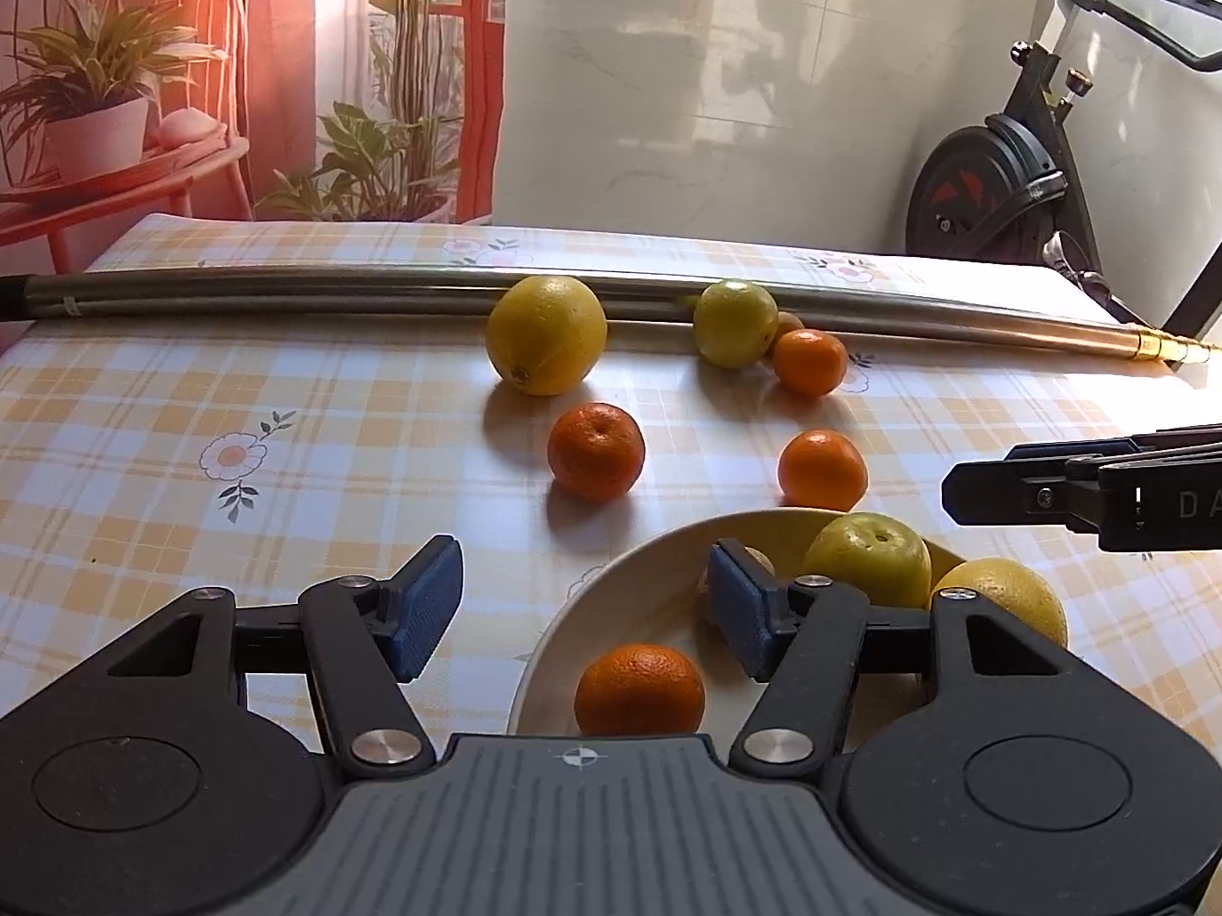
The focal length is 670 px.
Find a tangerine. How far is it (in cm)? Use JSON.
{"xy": [639, 688], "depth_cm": 16.2}
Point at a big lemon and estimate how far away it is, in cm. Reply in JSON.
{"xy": [546, 334], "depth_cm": 29.3}
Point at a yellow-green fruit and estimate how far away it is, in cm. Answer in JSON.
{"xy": [868, 559], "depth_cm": 19.3}
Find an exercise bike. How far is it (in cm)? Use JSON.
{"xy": [1013, 183], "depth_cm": 105.0}
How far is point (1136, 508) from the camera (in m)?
0.107
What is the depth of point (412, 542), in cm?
24.2
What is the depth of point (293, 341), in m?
0.339
